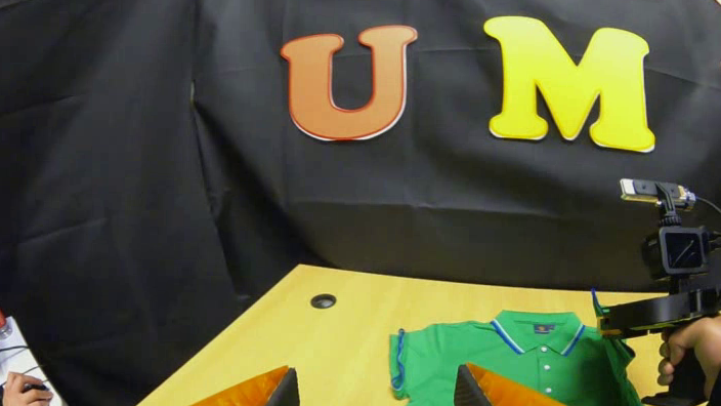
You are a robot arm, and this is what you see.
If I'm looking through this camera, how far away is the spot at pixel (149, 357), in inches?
roughly 26.0in

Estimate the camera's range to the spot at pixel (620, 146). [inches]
roughly 19.2in

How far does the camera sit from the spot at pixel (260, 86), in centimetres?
roughly 72.8cm

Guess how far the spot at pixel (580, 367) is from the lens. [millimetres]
roughly 353mm

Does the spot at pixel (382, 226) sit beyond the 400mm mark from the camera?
yep

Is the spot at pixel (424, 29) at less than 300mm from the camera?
nope

